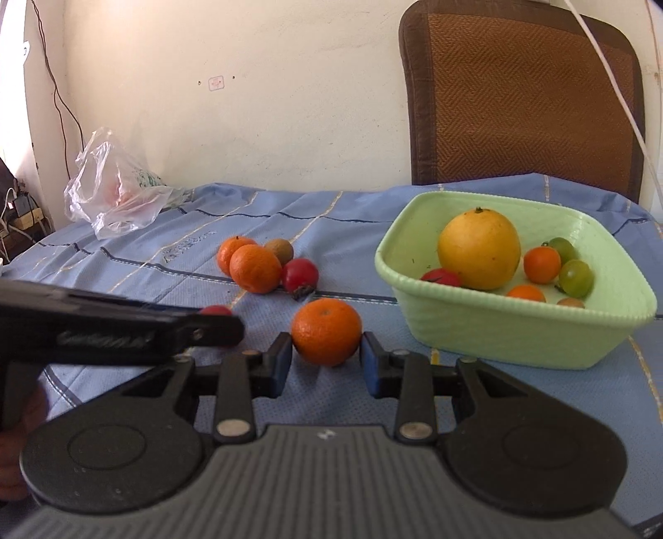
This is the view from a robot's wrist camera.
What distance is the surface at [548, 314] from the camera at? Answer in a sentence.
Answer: The surface at [548, 314] has a depth from the camera of 10.7 centimeters.
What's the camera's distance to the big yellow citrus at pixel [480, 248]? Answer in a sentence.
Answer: From where the picture was taken, the big yellow citrus at pixel [480, 248] is about 18.3 centimeters away.
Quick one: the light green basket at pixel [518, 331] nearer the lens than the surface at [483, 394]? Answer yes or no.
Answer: No
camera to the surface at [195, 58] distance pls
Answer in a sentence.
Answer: The camera sees the surface at [195, 58] at a depth of 42.9 centimeters.
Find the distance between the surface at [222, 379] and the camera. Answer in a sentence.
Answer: The camera is separated from the surface at [222, 379] by 7.7 centimeters.
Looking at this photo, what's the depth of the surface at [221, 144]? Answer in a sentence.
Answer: Seen from the camera, the surface at [221, 144] lies at a depth of 50.6 centimeters.
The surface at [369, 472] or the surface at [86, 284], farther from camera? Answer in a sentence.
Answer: Of the surface at [369, 472] and the surface at [86, 284], the camera is farther from the surface at [86, 284].
